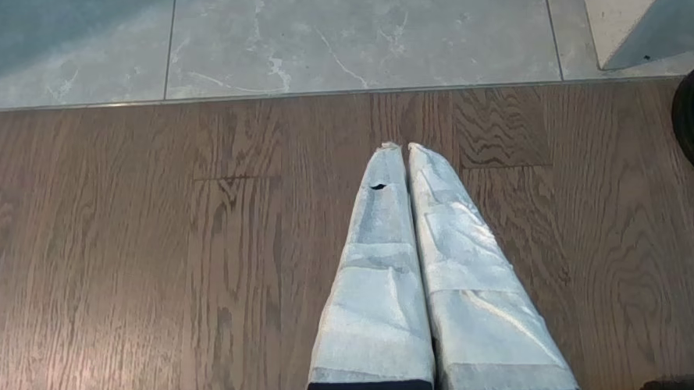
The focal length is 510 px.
Query: What's the distance to point (x=244, y=54) from the camera position? Give it in cm.
Result: 81.7
Query: point (x=62, y=34) or point (x=634, y=171) nearer to camera
Result: point (x=634, y=171)
Query: From point (x=44, y=186), how far is point (x=62, y=333)? Give it in cm.
Result: 22.0
Query: how far away is point (x=244, y=54) from point (x=310, y=197)
Give it in cm.
Result: 26.8
Query: Point (x=392, y=17) vs point (x=62, y=333): is the first one nearer the camera? Answer yes or no.
Result: No
Query: What distance is point (x=310, y=197) from the camera at? Give it in cm.
Result: 73.6
